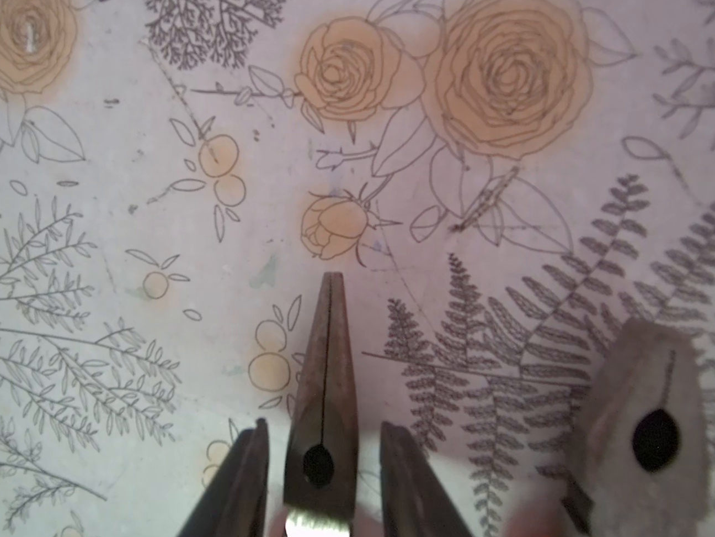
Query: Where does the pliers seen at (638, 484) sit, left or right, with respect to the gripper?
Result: right
